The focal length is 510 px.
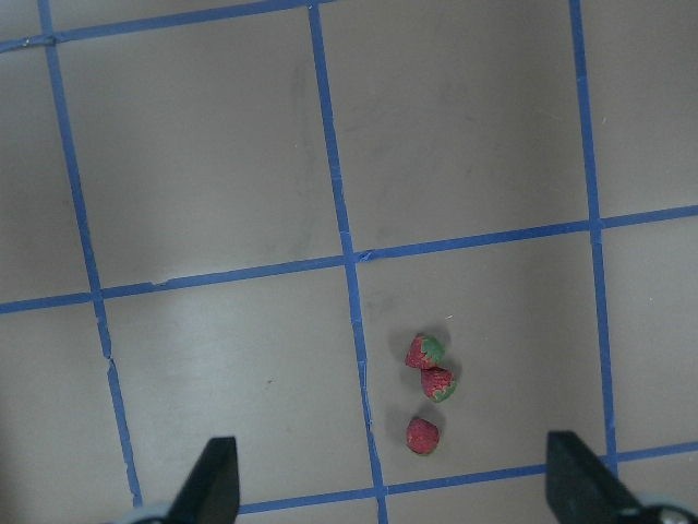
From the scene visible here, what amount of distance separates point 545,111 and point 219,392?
16.08 inches

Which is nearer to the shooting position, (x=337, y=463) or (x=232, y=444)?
(x=232, y=444)

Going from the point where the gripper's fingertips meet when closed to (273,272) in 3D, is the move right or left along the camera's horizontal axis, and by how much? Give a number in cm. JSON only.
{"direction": "left", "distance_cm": 8.6}

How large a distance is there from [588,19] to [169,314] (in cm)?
47.5

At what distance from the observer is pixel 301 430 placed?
503mm

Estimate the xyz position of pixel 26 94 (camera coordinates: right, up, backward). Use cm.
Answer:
(-29.6, 15.5, -46.1)

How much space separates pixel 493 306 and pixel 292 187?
0.223 meters

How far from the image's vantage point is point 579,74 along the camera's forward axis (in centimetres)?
46.3

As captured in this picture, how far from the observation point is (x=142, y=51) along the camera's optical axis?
0.457 meters

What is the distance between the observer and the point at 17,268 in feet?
1.574

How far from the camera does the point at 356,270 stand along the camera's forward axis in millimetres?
484

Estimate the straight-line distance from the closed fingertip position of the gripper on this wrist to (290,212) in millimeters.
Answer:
340

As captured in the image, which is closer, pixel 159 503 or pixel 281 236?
pixel 281 236

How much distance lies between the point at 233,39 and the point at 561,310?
39.7cm

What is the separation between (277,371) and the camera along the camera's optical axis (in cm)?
49.5

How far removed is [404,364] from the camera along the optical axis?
49.7cm

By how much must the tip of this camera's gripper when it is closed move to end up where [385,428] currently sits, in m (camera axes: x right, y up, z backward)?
(0.022, -0.106, -0.344)

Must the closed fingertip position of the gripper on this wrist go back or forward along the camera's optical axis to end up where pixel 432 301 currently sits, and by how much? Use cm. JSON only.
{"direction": "forward", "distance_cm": 32.8}

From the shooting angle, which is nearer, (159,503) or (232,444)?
(232,444)

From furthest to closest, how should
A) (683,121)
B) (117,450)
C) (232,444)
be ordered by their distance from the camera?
(117,450), (683,121), (232,444)

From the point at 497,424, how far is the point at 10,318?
48.7cm

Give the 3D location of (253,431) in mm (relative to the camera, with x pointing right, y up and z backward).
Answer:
(-96, -167, -503)

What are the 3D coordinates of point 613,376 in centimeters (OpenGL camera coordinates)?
(25.9, -11.1, -49.9)

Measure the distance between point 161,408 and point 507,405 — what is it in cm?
34.1

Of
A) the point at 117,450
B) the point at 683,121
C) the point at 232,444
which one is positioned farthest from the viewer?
the point at 117,450

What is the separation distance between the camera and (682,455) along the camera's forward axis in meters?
0.509

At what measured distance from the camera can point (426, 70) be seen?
1.513 ft
